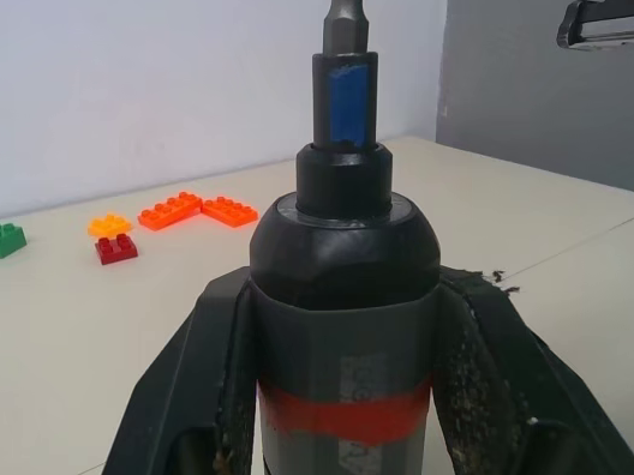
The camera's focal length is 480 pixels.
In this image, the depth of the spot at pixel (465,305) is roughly 76 mm.
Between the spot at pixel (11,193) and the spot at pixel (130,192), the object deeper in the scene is the spot at pixel (130,192).
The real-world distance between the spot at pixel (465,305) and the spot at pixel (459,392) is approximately 14 mm.
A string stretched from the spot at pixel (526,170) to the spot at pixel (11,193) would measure 642 mm.
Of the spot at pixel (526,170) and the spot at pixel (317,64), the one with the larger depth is the spot at pixel (526,170).
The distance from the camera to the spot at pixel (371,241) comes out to 74 mm.
